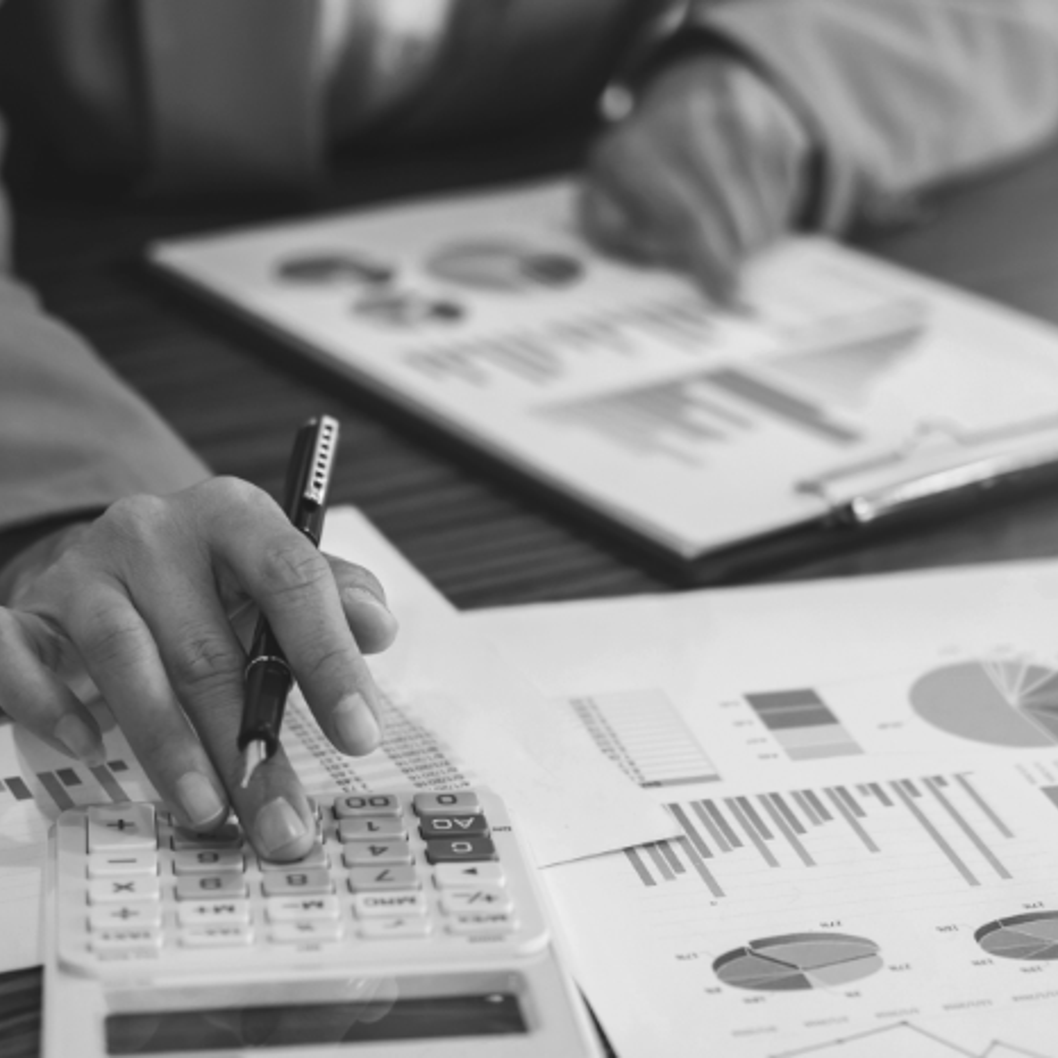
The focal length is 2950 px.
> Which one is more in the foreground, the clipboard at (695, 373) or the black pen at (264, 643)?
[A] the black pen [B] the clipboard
[A]
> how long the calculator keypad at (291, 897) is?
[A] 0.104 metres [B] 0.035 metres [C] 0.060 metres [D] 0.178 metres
[A]
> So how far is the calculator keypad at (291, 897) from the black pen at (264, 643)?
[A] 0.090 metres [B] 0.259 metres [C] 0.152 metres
[A]
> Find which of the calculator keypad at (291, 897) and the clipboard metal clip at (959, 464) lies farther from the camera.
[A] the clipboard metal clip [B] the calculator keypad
[A]
